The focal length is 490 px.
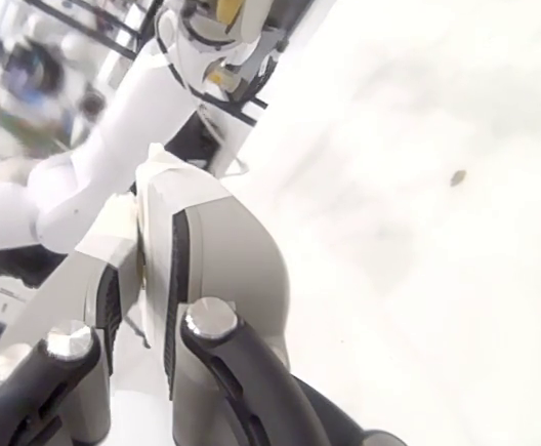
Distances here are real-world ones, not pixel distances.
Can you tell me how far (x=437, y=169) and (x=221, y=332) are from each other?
1.279 feet

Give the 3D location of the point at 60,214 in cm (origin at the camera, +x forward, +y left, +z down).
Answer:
(58.7, 26.4, -1.0)

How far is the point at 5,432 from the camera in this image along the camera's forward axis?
0.216 feet

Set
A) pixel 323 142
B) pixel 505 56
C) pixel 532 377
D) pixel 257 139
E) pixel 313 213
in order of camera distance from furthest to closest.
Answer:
1. pixel 257 139
2. pixel 323 142
3. pixel 313 213
4. pixel 505 56
5. pixel 532 377

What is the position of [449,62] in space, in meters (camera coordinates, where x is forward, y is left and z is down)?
(0.490, -0.161, -0.148)

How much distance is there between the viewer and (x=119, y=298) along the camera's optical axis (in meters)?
0.10

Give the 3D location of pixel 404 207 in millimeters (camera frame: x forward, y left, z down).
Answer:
(457, -112, -13)

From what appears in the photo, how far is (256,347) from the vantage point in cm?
8.8

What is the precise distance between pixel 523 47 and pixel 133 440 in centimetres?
46.5

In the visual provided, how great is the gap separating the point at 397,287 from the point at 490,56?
0.21 m

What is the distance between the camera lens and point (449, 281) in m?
0.39

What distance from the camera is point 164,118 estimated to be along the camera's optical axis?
20.28 inches

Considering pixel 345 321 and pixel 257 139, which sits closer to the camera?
pixel 345 321

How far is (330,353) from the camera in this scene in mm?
453

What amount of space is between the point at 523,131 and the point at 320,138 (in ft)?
0.89

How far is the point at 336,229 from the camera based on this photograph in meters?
0.53

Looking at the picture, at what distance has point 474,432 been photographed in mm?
322

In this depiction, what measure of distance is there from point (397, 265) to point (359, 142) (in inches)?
6.78

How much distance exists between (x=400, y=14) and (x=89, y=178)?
0.41 m

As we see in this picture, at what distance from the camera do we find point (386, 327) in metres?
0.41

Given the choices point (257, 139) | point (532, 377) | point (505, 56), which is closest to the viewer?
point (532, 377)

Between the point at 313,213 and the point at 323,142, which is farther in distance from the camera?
the point at 323,142
